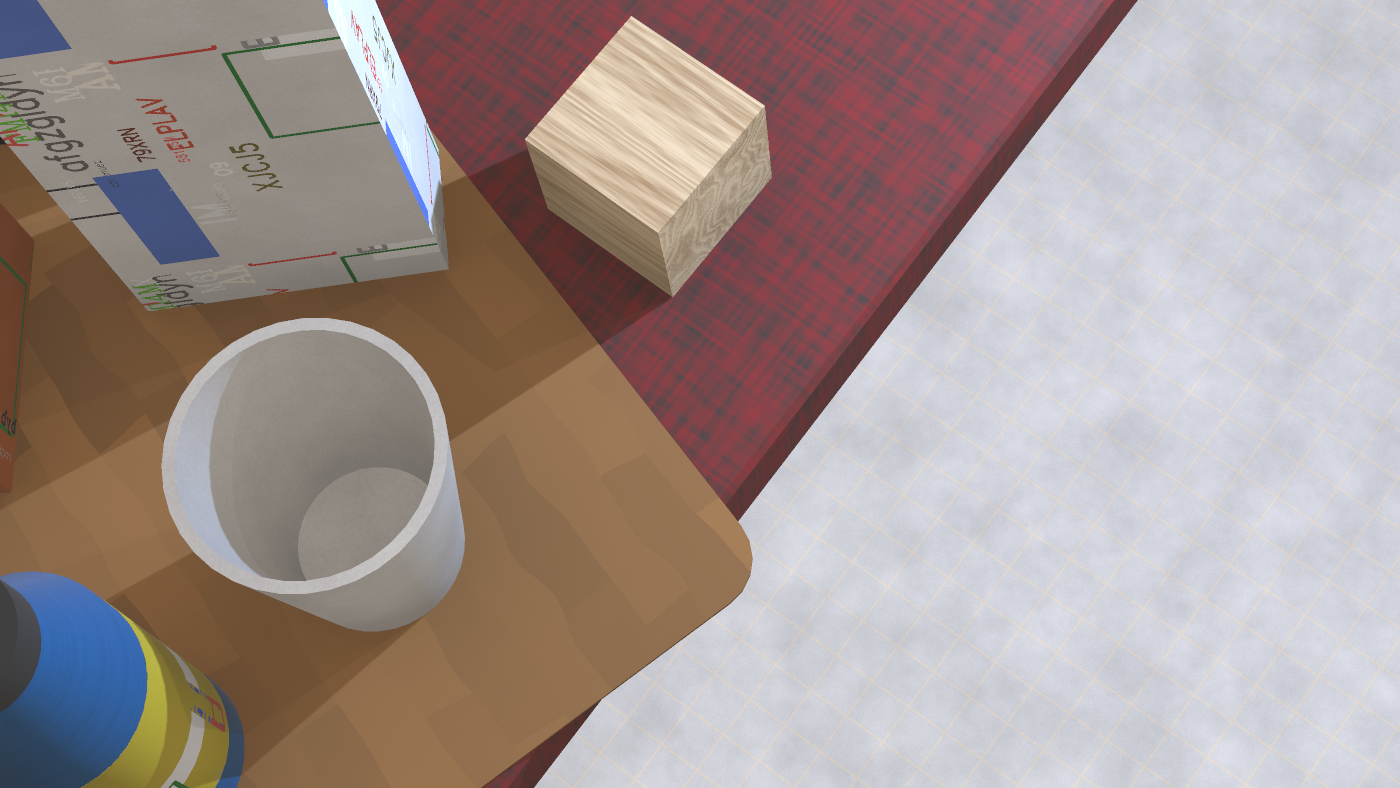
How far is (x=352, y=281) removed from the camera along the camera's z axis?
23.50 inches

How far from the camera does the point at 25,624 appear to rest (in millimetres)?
437

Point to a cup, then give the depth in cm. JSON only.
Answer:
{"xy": [319, 473], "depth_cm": 56.9}

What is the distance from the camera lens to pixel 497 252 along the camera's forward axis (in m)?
0.60

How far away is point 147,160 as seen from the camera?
1.695 ft

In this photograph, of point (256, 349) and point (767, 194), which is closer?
point (256, 349)

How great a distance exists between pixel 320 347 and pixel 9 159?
0.510 ft

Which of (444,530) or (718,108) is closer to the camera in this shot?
(444,530)

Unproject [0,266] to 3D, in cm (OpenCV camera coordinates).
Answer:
(-18.4, -3.4, 58.3)

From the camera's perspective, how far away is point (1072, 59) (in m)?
0.61

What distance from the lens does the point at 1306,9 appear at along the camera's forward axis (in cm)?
158.7

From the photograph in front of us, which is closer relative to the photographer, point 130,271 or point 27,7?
point 27,7

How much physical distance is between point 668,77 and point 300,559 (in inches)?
6.12

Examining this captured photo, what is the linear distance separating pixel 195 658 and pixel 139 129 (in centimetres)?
14.3

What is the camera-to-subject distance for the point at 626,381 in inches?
22.98

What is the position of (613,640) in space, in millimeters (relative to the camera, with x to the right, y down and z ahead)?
(-22, 62, 561)

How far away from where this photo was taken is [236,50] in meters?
0.47

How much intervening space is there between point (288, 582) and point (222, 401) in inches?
2.06
